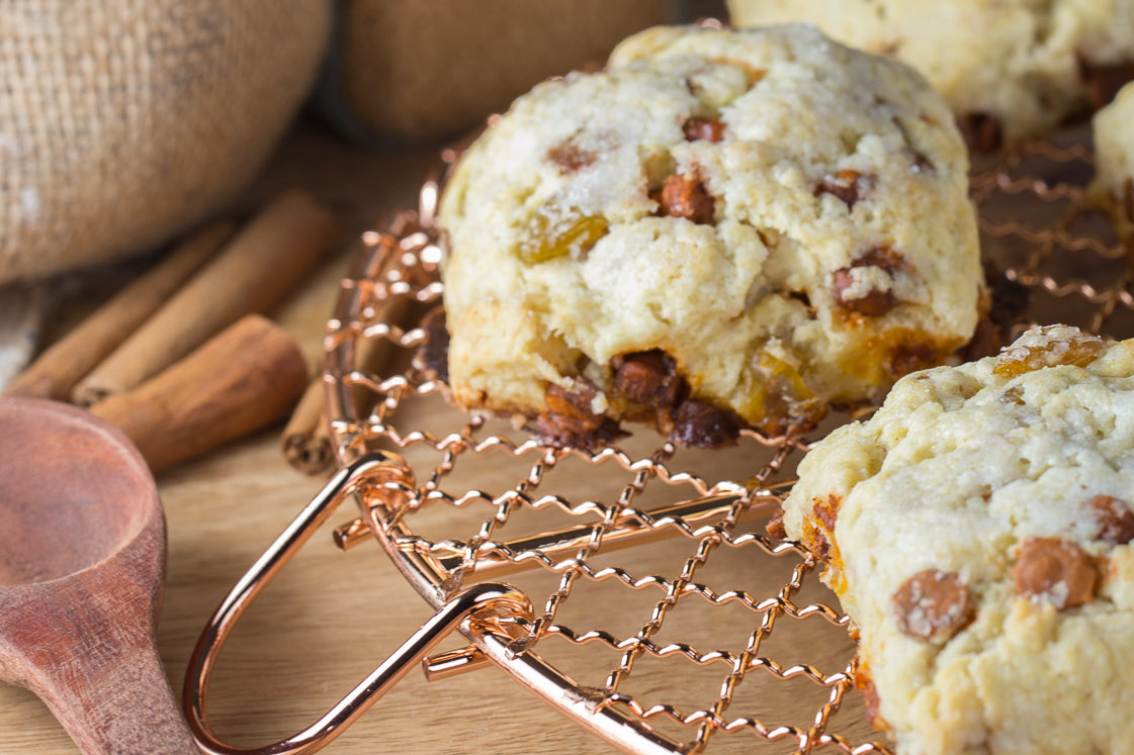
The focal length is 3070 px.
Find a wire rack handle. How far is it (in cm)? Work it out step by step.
Position in the image: (363, 686)
Edge pixels: (202, 748), (393, 476)
Apparent size = √((393 - 202)² + (748 - 476)²) = 332 px
Physical size ≈ 4.4 cm
Depth = focal length · physical size / apparent size = 3070 · 4.4 / 332 = 40.7 cm
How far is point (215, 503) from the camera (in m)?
0.475
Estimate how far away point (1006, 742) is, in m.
0.374
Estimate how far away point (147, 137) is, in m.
0.494
